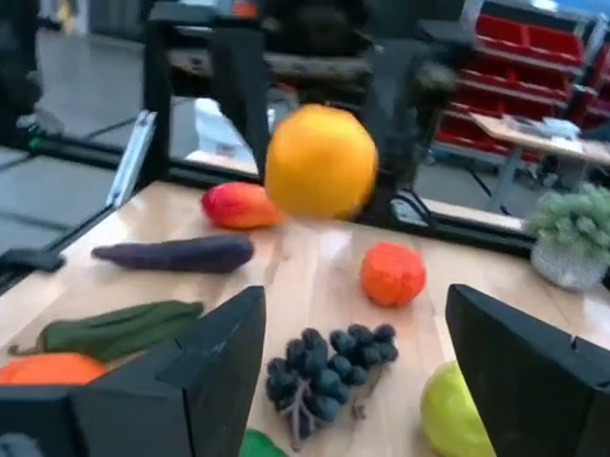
Q1. left/right distance from the fingertips to the apple seen at <454, 429>
Give it in mm.
A1. That's 84 millimeters right.

Q2. Give the up/down error between the gripper's forward axis and the apple seen at <454, 429>, measured in the wrist camera view. Give it in mm.
A2. Target offset 170 millimeters down.

Q3. What forward advance puts the fingertips level with the apple seen at <454, 429>, in mm?
A3. Approx. 118 millimeters.

